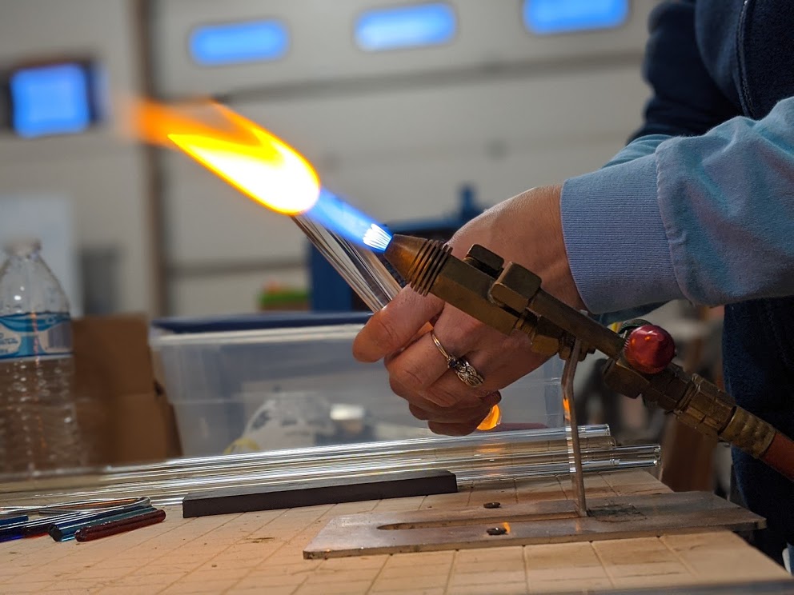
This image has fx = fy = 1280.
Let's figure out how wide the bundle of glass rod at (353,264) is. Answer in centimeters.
Approx. 2.2 centimetres

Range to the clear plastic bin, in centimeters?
Approx. 105.9 centimetres

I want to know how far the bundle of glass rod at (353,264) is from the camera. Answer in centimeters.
Approx. 73.0 centimetres

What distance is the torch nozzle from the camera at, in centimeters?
Approx. 62.7 centimetres

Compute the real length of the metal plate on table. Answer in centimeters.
Approx. 22.1 centimetres

